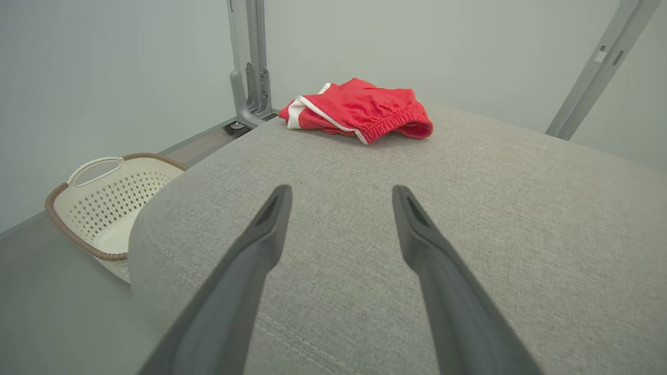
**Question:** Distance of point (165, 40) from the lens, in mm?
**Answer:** Roughly 644mm from the viewpoint.

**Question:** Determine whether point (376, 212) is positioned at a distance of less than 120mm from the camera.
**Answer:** no

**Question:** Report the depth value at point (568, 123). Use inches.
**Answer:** Depth: 26.3in.

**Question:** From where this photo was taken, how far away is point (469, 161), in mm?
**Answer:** It's about 314mm away.

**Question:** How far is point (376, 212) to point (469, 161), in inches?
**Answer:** About 6.2in.

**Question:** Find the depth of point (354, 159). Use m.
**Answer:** Estimated at 0.305m.

